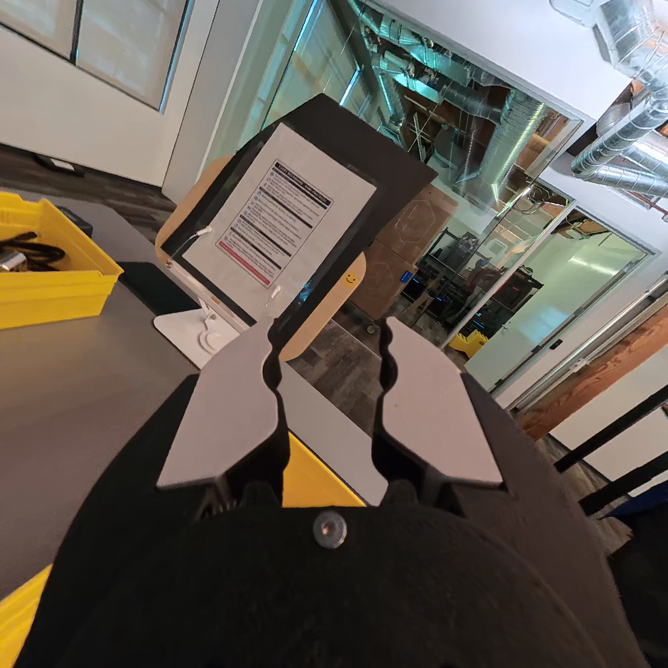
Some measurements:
distance the stand seen at (275,224) to the spot at (657,1):
2967 millimeters
the stand seen at (275,224) range from camera:
466 millimeters
depth to the spot at (48,394):
353 millimeters
dist the spot at (636,273) to the grey counter seen at (72,379):
4537 millimeters
